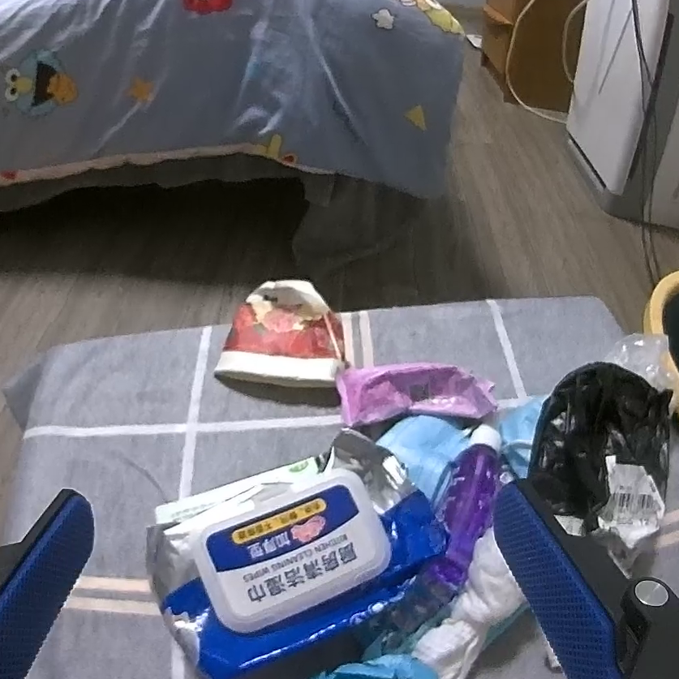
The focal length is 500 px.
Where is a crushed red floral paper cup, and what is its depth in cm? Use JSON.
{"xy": [288, 337], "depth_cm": 38.0}
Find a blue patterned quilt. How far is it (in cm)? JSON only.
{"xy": [265, 23], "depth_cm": 56.4}
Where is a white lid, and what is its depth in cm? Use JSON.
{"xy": [487, 436], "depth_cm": 31.6}
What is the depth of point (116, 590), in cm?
27.7
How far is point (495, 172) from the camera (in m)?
1.054
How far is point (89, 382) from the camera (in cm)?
38.8
